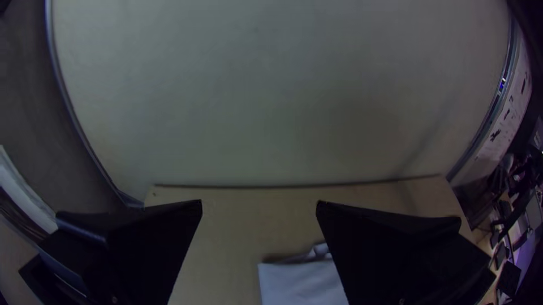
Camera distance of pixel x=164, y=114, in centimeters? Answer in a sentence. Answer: The estimated depth of pixel x=164, y=114 from the camera is 36.7 centimeters.
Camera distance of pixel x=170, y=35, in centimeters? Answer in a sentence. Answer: The estimated depth of pixel x=170, y=35 from the camera is 25.7 centimeters.
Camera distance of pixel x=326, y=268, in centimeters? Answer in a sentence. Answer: The estimated depth of pixel x=326, y=268 from the camera is 37.4 centimeters.
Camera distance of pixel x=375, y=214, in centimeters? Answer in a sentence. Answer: The estimated depth of pixel x=375, y=214 from the camera is 6.3 centimeters.
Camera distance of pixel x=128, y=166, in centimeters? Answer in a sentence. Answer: The estimated depth of pixel x=128, y=166 from the camera is 46.2 centimeters.
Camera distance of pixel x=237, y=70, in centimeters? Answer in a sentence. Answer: The estimated depth of pixel x=237, y=70 from the camera is 32.3 centimeters.
